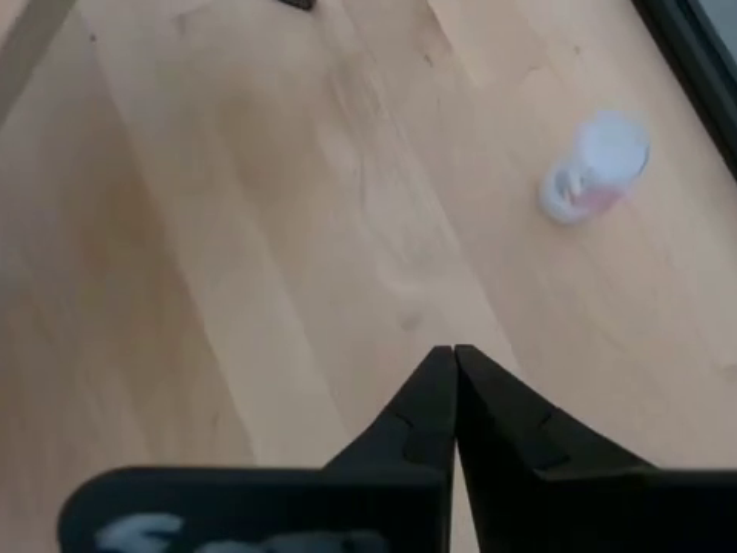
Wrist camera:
Find the distance between the bottle at (x=590, y=178) and the camera.
1. 477 millimetres
2. 217 millimetres

2

gripper aperture needed for the bottle at (x=590, y=178)?
1. 29 millimetres
2. 15 millimetres

1

